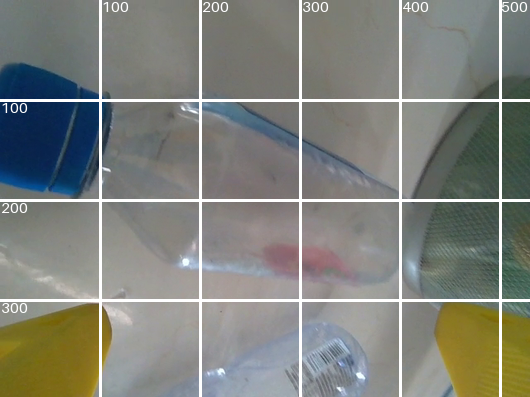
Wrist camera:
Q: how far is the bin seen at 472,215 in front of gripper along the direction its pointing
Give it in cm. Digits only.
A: 10.9
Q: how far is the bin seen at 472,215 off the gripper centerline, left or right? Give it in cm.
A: right: 12.7
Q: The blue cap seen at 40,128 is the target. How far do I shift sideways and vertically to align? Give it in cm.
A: left: 5.7 and up: 5.3
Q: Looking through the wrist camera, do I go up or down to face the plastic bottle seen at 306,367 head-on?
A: down
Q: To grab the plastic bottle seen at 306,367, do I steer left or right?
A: right
